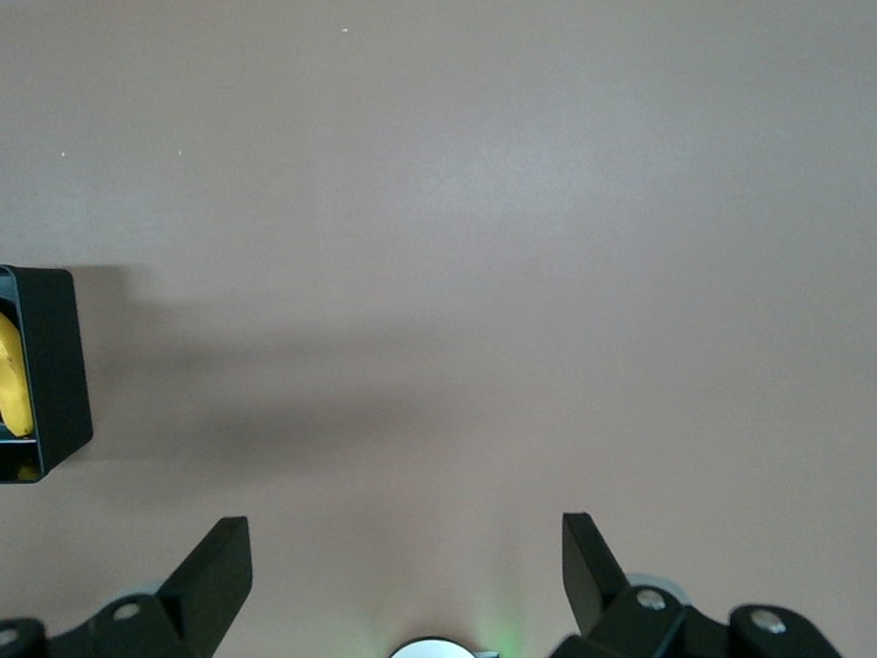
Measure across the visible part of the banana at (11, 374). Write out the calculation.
True size ≈ 13.9 cm
Edge pixels: (4, 315), (19, 436)
Size in the image = √((19 − 4)² + (436 − 315)²) = 122 px
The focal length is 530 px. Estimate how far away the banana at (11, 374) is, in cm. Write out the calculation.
Distance = focal length × true size / size in the image = 530 × 13.9 / 122 = 60.4 cm
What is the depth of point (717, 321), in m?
0.658
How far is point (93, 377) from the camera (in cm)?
67.3
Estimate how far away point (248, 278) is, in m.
0.652
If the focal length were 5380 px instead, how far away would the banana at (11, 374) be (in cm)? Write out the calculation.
Distance = focal length × true size / size in the image = 5380 × 13.9 / 122 = 613.0 cm
